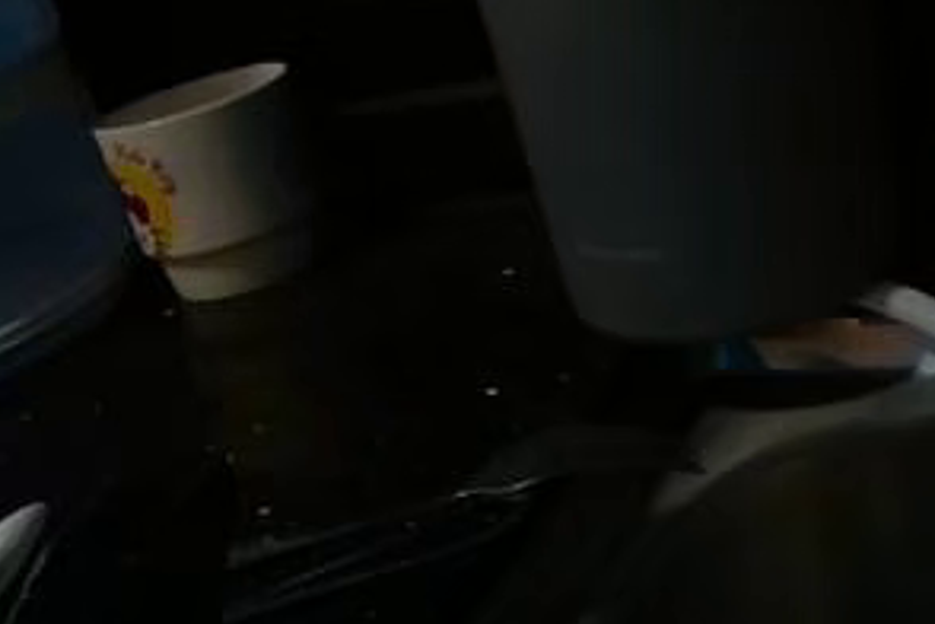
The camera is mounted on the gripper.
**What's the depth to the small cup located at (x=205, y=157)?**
From the lens, the small cup located at (x=205, y=157) is about 502 millimeters away.

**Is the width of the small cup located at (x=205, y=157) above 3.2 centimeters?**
yes

